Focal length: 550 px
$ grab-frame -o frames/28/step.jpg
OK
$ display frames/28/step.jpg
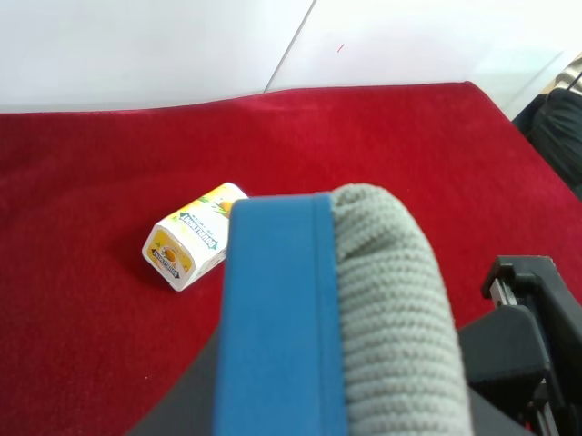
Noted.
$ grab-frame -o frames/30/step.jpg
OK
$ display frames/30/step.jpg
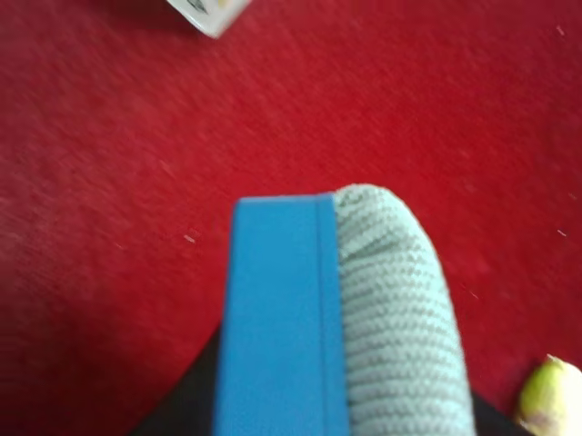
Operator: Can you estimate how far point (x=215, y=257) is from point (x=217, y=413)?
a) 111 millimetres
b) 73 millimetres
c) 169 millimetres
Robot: a) 111 millimetres
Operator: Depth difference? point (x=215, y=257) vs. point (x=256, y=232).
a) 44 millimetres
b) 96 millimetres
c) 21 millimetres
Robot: b) 96 millimetres
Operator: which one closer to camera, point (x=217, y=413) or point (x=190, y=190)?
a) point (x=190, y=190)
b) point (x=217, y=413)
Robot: b) point (x=217, y=413)
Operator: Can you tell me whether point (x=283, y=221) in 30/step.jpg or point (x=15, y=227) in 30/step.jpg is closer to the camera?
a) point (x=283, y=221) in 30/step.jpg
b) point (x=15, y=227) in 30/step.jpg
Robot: a) point (x=283, y=221) in 30/step.jpg
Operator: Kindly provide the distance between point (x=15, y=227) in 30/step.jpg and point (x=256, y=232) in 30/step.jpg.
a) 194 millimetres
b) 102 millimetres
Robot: b) 102 millimetres
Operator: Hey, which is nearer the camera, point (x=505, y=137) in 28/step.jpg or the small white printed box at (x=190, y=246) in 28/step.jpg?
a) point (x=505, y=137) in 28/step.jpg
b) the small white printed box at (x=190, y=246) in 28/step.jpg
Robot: b) the small white printed box at (x=190, y=246) in 28/step.jpg
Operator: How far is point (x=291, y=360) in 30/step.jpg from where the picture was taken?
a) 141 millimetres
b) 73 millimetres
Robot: b) 73 millimetres
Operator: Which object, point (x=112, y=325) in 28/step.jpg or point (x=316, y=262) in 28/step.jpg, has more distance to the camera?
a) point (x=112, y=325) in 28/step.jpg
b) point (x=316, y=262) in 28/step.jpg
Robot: a) point (x=112, y=325) in 28/step.jpg
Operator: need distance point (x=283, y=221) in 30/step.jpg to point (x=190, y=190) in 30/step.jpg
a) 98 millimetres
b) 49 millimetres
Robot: a) 98 millimetres
